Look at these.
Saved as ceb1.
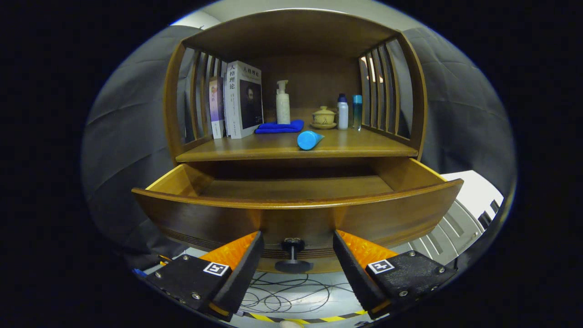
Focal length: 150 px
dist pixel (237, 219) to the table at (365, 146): 250 millimetres
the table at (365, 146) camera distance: 258 millimetres
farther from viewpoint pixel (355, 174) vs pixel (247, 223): pixel (355, 174)
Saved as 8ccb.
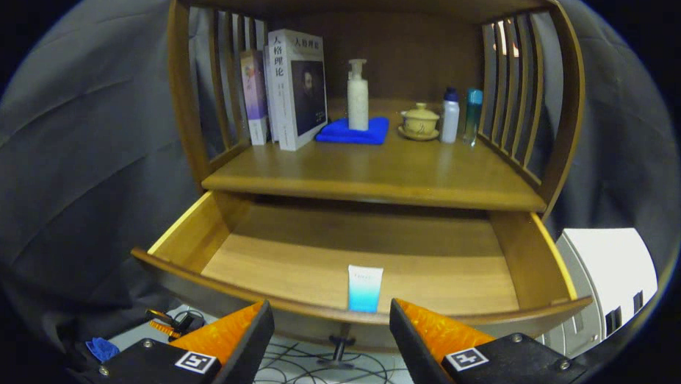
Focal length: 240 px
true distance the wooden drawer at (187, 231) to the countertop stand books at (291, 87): 316 millimetres
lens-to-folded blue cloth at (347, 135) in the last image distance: 463 millimetres
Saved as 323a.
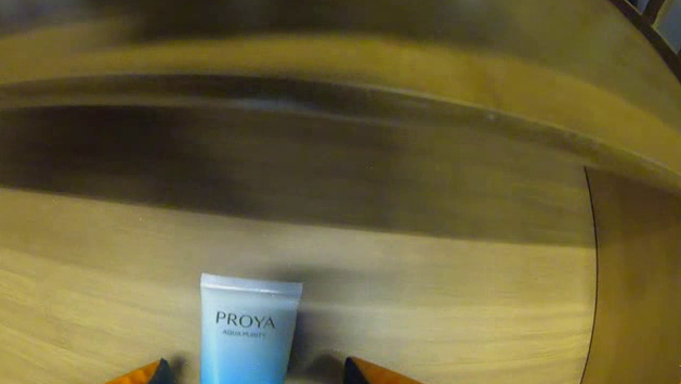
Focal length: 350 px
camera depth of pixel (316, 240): 180 millimetres
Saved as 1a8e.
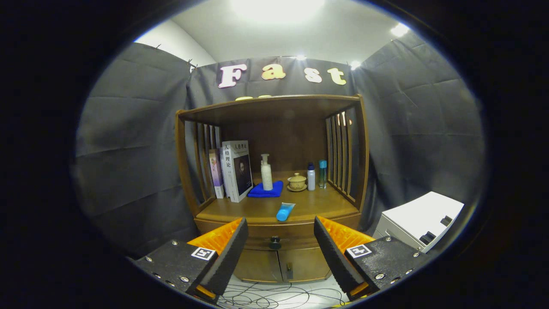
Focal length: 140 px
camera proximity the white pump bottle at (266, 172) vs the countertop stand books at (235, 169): the countertop stand books
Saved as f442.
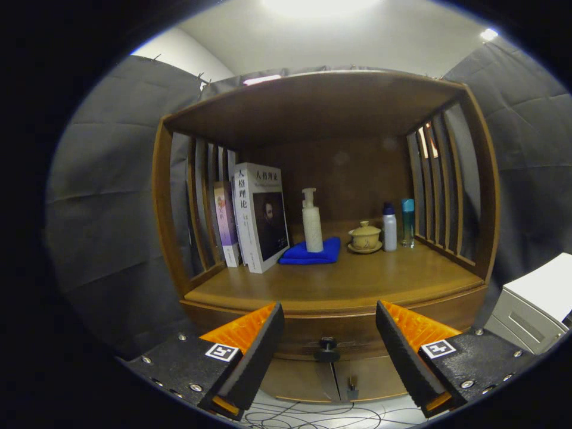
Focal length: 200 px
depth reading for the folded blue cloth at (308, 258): 432 millimetres
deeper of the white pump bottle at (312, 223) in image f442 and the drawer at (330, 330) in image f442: the white pump bottle
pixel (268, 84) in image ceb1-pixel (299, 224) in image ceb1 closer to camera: pixel (299, 224) in image ceb1
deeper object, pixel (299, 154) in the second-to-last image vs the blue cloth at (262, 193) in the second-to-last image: pixel (299, 154) in the second-to-last image
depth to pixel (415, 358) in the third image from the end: 164 millimetres
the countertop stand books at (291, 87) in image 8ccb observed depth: 381 millimetres
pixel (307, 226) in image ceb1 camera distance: 128 millimetres
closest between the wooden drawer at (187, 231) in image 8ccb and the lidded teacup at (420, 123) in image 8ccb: the wooden drawer
